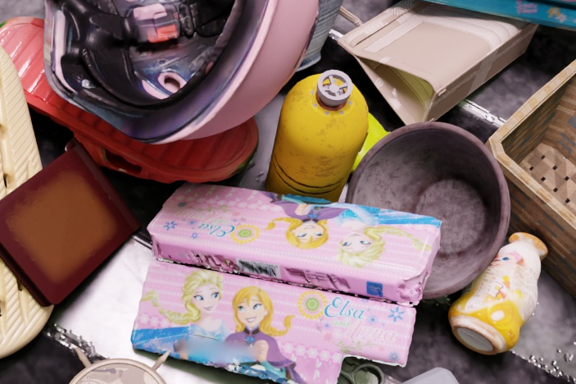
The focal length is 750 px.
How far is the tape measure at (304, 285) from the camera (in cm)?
63.6
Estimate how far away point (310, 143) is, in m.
0.58
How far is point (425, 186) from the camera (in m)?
0.61
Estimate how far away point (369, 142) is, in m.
0.68
